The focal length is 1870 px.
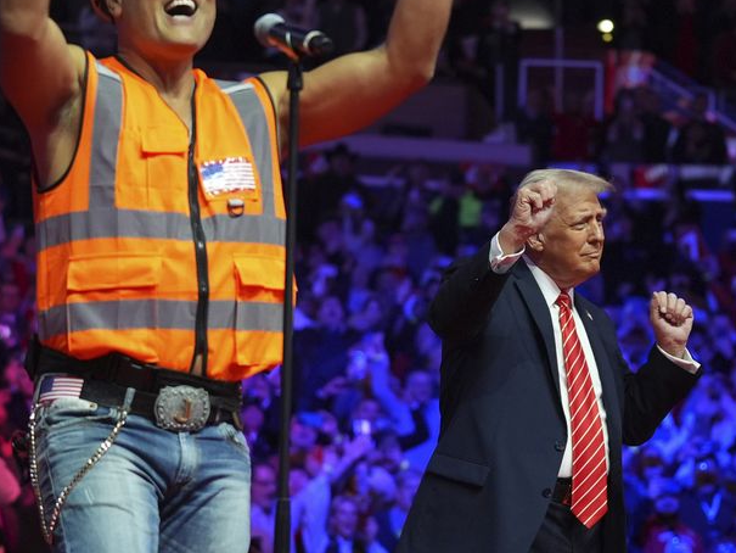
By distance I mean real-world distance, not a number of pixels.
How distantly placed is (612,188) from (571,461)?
84cm

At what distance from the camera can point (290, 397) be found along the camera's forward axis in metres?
4.36

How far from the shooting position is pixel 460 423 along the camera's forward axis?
17.1 ft

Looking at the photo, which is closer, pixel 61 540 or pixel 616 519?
pixel 61 540

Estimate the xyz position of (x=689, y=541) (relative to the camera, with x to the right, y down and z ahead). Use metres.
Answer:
(1.89, 1.56, 11.03)

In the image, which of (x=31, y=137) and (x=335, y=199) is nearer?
(x=31, y=137)

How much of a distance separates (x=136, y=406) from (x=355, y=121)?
983 millimetres

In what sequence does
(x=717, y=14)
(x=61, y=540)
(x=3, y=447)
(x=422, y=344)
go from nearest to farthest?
(x=61, y=540)
(x=3, y=447)
(x=422, y=344)
(x=717, y=14)

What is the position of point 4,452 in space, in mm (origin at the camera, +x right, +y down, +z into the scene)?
(-2040, 986, 10440)

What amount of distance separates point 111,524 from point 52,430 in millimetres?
275

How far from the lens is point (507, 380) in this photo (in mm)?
5231

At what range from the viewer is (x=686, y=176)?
17.9m

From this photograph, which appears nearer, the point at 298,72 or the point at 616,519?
the point at 298,72

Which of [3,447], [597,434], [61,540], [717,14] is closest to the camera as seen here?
[61,540]

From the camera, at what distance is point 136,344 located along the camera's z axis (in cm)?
398

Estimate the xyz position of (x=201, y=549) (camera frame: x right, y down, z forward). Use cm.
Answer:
(-36, 59, 402)

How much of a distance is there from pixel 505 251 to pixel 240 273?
0.98 metres

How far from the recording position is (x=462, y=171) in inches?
684

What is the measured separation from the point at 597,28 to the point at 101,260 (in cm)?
1730

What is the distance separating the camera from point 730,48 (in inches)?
799

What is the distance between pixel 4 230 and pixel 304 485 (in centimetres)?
415

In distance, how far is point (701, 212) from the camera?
16995 mm

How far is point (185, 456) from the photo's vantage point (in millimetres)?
3992
